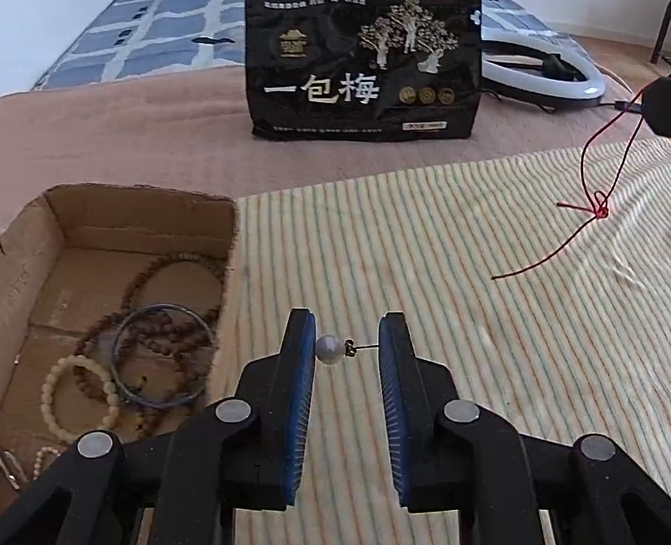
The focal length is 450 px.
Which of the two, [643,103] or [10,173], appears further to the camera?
[10,173]

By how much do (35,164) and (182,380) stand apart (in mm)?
328

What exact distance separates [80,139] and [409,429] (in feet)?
1.633

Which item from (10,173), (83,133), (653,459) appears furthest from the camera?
(83,133)

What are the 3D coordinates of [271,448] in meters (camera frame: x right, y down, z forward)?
(-0.012, 0.032, 0.078)

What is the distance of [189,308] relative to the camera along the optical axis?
294 mm

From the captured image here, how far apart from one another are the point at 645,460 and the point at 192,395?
0.292 meters

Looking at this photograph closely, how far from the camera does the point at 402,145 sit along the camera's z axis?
0.443 metres

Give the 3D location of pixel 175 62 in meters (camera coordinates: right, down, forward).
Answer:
(-0.238, -0.302, 0.582)

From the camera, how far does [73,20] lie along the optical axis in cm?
70.0

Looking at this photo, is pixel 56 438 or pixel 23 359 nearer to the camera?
pixel 56 438

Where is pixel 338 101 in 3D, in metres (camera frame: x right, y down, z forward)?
(0.003, -0.166, 0.416)

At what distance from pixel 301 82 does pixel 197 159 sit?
0.416ft

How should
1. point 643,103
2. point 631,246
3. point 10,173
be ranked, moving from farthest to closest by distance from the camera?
1. point 10,173
2. point 631,246
3. point 643,103

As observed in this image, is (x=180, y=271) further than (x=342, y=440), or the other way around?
(x=180, y=271)

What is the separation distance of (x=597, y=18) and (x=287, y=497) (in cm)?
224.8

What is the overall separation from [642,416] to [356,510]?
0.661 ft

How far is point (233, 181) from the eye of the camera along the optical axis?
1.298 ft

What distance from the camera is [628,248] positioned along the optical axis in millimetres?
348

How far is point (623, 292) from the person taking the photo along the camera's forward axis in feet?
1.036

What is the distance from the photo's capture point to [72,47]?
2.242 feet

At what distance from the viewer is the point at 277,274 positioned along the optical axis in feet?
1.079

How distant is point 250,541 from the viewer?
0.211 metres
